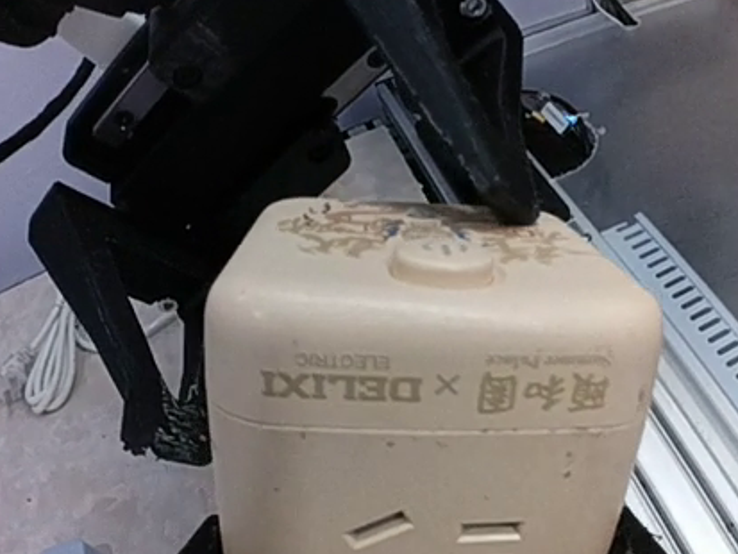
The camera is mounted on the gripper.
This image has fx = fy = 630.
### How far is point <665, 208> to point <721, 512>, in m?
About 0.245m apart.

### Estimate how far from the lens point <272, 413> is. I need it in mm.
Looks like 75mm.

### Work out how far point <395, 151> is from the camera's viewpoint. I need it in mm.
Point <395, 151> sits about 603mm away.

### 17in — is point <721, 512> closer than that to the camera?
yes

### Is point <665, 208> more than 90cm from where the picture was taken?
no

